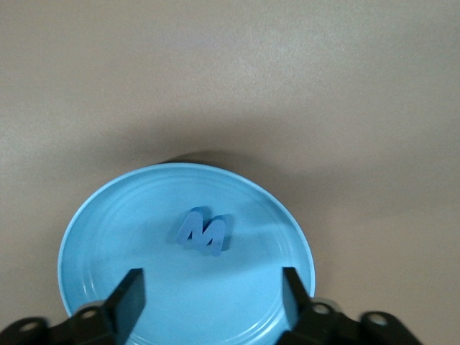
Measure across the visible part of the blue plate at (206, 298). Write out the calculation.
Physical size ~ 18.9 cm
Edge pixels: (59, 254), (310, 254)
Apparent size = 310 - 59 = 251 px
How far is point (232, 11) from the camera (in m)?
0.19
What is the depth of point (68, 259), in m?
0.21
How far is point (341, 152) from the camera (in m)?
0.21
